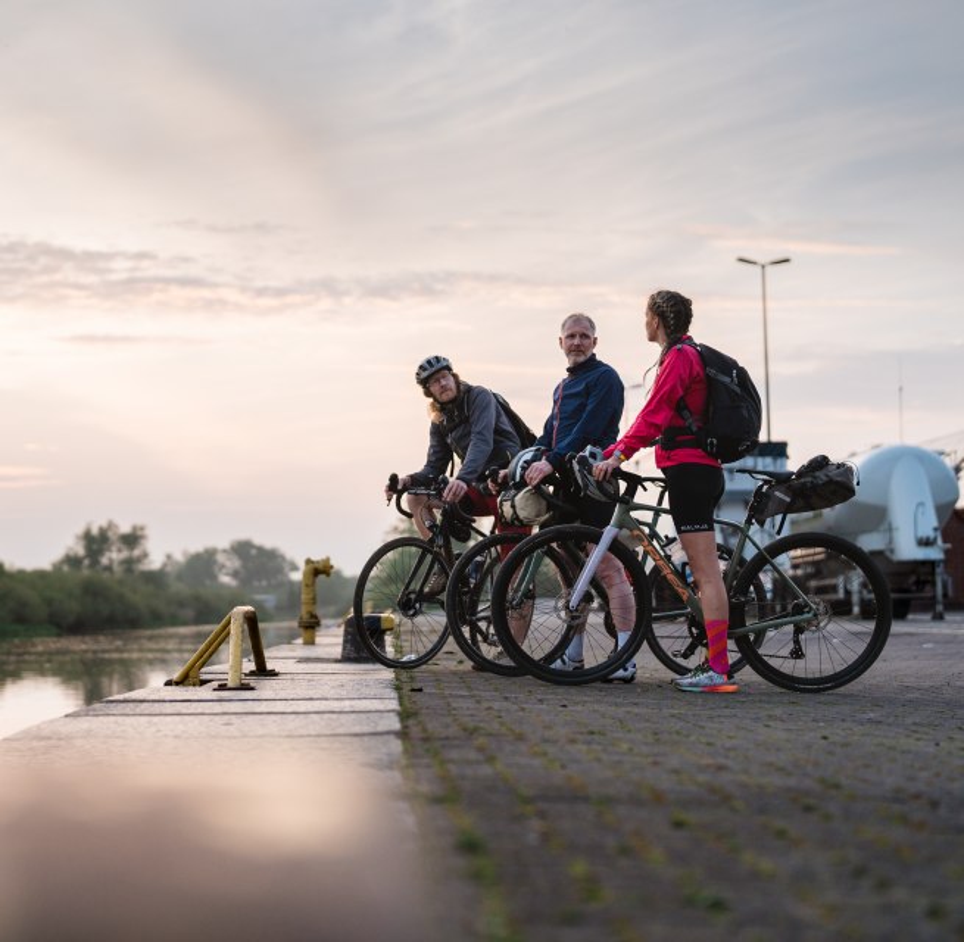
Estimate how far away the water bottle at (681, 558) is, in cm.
766.0
